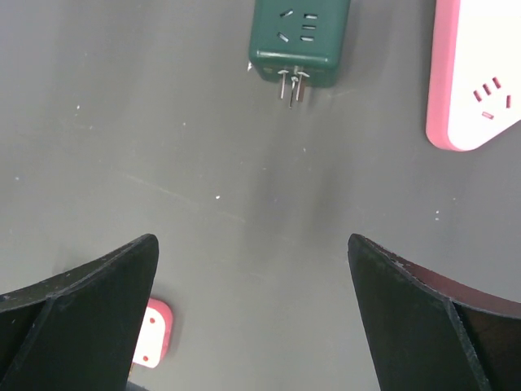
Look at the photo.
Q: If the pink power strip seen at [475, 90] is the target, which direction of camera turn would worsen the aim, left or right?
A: left
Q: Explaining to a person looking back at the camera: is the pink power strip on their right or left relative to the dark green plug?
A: left
